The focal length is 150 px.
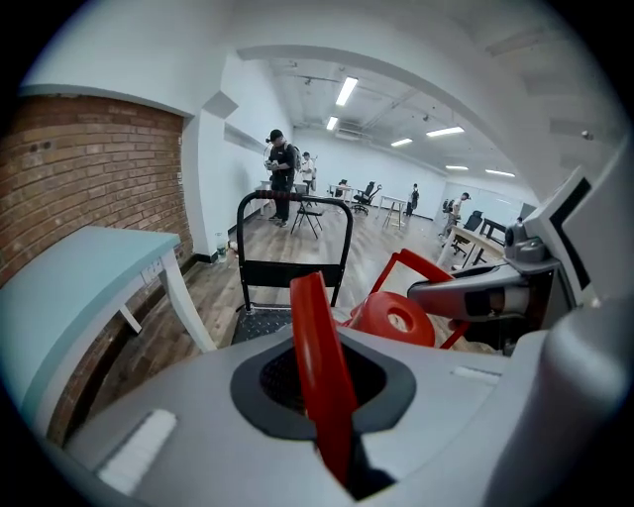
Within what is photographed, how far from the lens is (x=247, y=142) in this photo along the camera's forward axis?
201.4cm

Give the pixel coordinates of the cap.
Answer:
(396,318)

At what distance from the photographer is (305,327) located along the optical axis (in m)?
0.069

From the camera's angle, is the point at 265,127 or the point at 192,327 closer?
the point at 192,327

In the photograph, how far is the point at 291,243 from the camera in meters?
2.078

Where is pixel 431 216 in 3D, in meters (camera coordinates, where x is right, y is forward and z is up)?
(5.211, 5.701, 1.662)

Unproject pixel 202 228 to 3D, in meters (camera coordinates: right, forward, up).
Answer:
(-1.070, 1.193, 0.232)

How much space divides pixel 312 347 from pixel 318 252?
1.894 m

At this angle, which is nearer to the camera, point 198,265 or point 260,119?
point 198,265

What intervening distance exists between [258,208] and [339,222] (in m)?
1.876

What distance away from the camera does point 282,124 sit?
3.360 m

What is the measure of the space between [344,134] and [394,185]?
277.3cm

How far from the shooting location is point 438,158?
14.823 ft

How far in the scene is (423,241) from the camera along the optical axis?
317.8 centimetres

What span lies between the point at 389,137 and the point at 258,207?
5401 millimetres

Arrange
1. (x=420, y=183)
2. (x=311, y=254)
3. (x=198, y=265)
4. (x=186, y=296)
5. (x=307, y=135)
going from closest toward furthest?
1. (x=186, y=296)
2. (x=198, y=265)
3. (x=311, y=254)
4. (x=307, y=135)
5. (x=420, y=183)

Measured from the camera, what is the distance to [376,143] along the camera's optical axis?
15.048 ft

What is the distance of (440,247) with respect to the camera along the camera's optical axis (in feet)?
9.820
